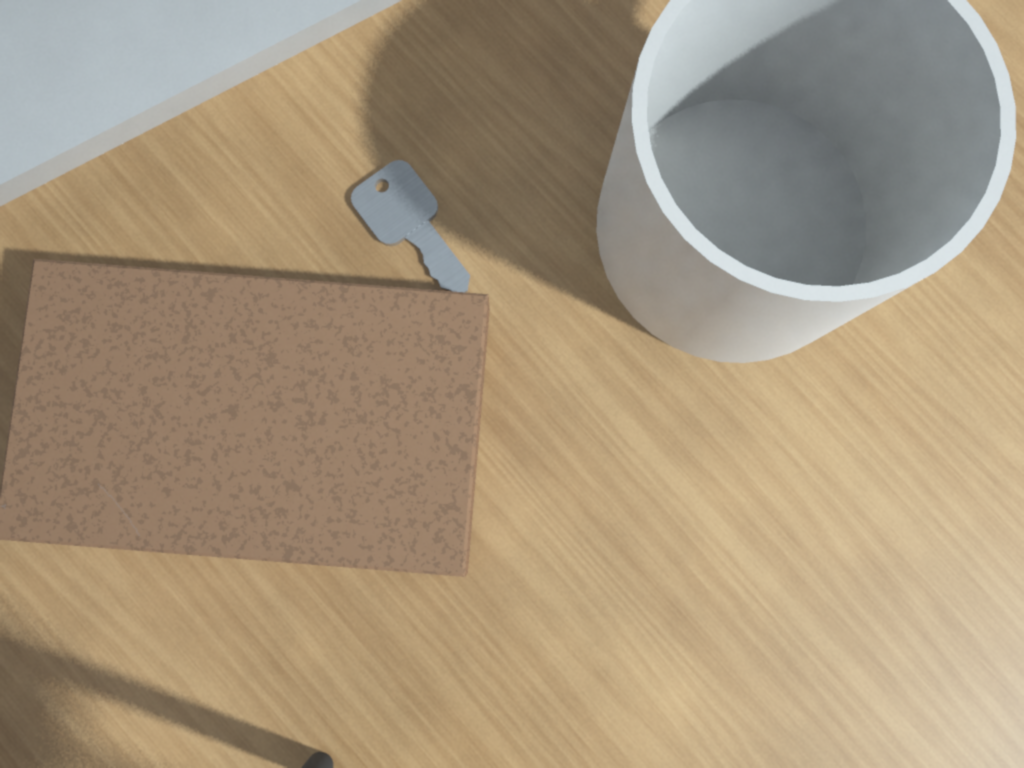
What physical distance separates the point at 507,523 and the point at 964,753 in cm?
13.3

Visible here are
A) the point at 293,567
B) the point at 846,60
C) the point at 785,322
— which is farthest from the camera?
the point at 293,567

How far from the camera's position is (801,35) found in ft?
0.788

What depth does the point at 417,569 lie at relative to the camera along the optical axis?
0.807 feet

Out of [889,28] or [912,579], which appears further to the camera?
[912,579]

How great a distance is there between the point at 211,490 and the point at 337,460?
32 millimetres

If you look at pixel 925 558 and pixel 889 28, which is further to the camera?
pixel 925 558

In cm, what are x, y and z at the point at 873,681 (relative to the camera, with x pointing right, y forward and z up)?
(9.5, 26.3, -7.8)

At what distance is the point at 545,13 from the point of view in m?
0.287

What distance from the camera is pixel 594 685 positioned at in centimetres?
26.3

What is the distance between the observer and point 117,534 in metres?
0.247

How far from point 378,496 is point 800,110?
0.509 ft

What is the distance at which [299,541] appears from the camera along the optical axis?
247mm

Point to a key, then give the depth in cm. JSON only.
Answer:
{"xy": [409, 220], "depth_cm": 27.6}

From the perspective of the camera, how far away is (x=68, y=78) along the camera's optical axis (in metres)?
0.273

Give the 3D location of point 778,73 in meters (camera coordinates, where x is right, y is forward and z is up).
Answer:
(0.069, 0.261, 0.081)

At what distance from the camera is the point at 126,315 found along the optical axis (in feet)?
0.833

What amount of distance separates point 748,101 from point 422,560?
0.154m
